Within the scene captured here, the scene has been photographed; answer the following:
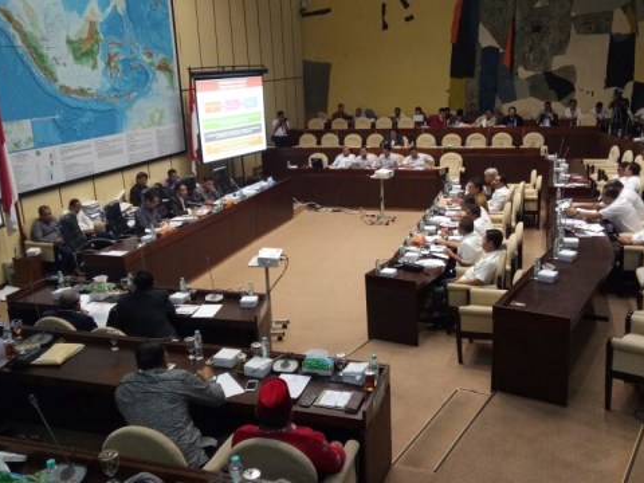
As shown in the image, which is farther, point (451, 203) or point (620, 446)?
point (451, 203)

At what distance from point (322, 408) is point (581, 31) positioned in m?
14.9

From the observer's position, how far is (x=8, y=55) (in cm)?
815

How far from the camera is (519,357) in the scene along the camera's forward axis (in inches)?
193

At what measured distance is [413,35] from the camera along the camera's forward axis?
17066 mm

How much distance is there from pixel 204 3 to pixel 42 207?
5.95 m

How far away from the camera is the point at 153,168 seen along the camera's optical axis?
11261 millimetres

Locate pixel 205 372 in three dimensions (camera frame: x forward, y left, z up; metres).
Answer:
(4.03, 0.73, -0.82)

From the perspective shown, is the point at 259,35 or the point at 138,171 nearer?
the point at 138,171

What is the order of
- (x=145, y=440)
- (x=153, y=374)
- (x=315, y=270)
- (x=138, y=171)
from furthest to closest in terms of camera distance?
(x=138, y=171) → (x=315, y=270) → (x=153, y=374) → (x=145, y=440)

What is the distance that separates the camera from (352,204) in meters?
12.4

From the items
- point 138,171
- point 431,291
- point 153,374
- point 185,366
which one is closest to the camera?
point 153,374

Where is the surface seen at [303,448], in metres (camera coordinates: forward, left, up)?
(2.89, 0.08, -0.94)

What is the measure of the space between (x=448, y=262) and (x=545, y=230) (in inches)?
149

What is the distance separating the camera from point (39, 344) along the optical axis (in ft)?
15.0

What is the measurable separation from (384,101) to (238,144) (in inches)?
272

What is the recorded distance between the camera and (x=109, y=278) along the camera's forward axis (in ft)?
23.2

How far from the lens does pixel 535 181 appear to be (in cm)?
1040

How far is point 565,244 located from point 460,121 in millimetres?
9864

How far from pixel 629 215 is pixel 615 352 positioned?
356cm

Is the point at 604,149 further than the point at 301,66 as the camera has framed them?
No

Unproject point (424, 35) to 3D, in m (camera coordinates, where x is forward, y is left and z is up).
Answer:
(16.95, -2.73, 5.47)

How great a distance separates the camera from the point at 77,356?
4.44 metres
